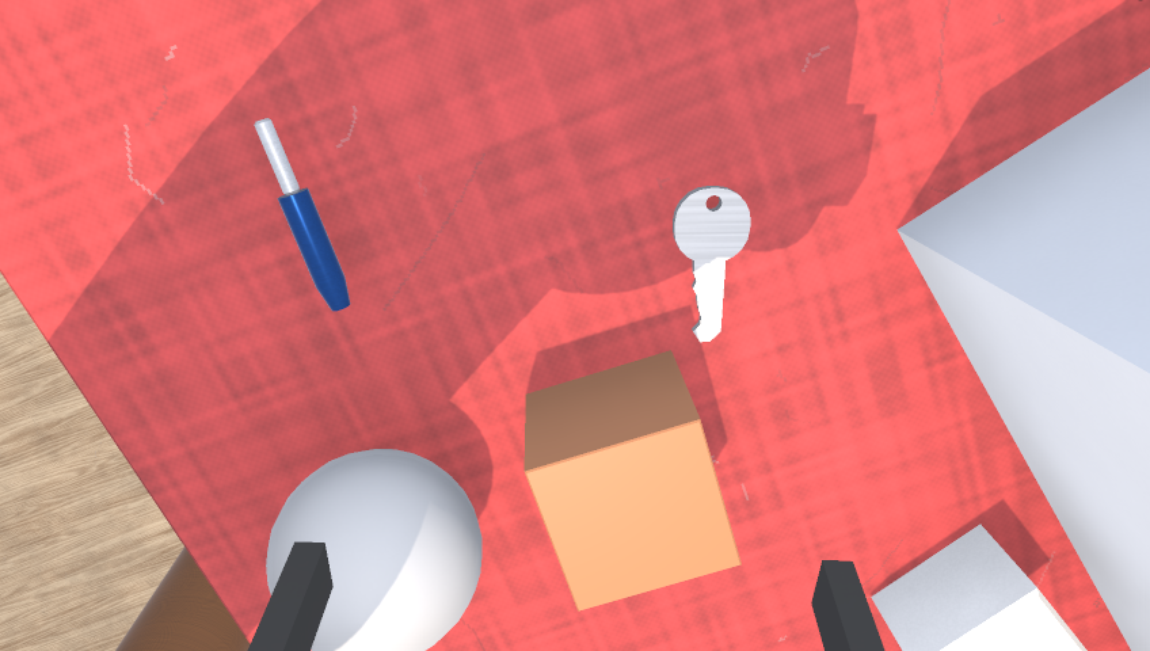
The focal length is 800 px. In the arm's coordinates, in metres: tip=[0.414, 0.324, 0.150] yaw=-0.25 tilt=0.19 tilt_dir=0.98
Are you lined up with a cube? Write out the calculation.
Cube: at (625, 482)
Going straight down, the gripper lands at: (556, 345)
Offset right in the picture ≈ 0.016 m
Offset up in the picture ≈ -0.017 m
Picture right, in the arm's axes = (cos(yaw), sin(yaw)) = (cos(-0.25), sin(-0.25)) = (0.969, -0.247)
Picture up, in the arm's axes = (-sin(yaw), cos(yaw)) = (0.247, 0.969)
Move = offset right * picture right + offset up * picture up = 0.016 * (0.969, -0.247) + (-0.017) * (0.247, 0.969) = (0.011, -0.020) m
Target = tip + move = (0.414, 0.324) + (0.011, -0.020) = (0.425, 0.304) m
Length of the move = sqrt(0.011^2 + (-0.020)^2) = 0.023 m
Lined up (within 0.02 m)? 0.023 >= 0.02, so no
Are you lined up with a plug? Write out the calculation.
Plug: at (305, 224)
Going straight down, the gripper lands at: (556, 345)
Offset right in the picture ≈ -0.061 m
Offset up in the picture ≈ 0.033 m
Picture right, in the arm's axes = (cos(yaw), sin(yaw)) = (cos(-0.25), sin(-0.25)) = (0.969, -0.247)
Picture up, in the arm's axes = (-sin(yaw), cos(yaw)) = (0.247, 0.969)
Move = offset right * picture right + offset up * picture up = -0.061 * (0.969, -0.247) + 0.033 * (0.247, 0.969) = (-0.051, 0.047) m
Target = tip + move = (0.414, 0.324) + (-0.051, 0.047) = (0.363, 0.371) m
Length of the move = sqrt((-0.051)^2 + 0.047^2) = 0.069 m
Lined up (within 0.02 m)? 0.069 >= 0.02, so no
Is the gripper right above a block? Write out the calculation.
Block: at (971, 604)
Going straight down, the gripper lands at: (556, 345)
Offset right in the picture ≈ 0.116 m
Offset up in the picture ≈ -0.066 m
Picture right, in the arm's axes = (cos(yaw), sin(yaw)) = (cos(-0.25), sin(-0.25)) = (0.969, -0.247)
Picture up, in the arm's axes = (-sin(yaw), cos(yaw)) = (0.247, 0.969)
Move = offset right * picture right + offset up * picture up = 0.116 * (0.969, -0.247) + (-0.066) * (0.247, 0.969) = (0.096, -0.093) m
Target = tip + move = (0.414, 0.324) + (0.096, -0.093) = (0.510, 0.231) m
Length of the move = sqrt(0.096^2 + (-0.093)^2) = 0.134 m
Lined up (within 0.02 m)? 0.134 >= 0.02, so no
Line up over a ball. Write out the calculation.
Ball: at (384, 549)
Going straight down, the gripper lands at: (556, 345)
Offset right in the picture ≈ -0.038 m
Offset up in the picture ≈ -0.031 m
Picture right, in the arm's axes = (cos(yaw), sin(yaw)) = (cos(-0.25), sin(-0.25)) = (0.969, -0.247)
Picture up, in the arm's axes = (-sin(yaw), cos(yaw)) = (0.247, 0.969)
Move = offset right * picture right + offset up * picture up = -0.038 * (0.969, -0.247) + (-0.031) * (0.247, 0.969) = (-0.044, -0.021) m
Target = tip + move = (0.414, 0.324) + (-0.044, -0.021) = (0.370, 0.303) m
Length of the move = sqrt((-0.044)^2 + (-0.021)^2) = 0.049 m
Already lined up (within 0.02 m)? 0.049 >= 0.02, so no
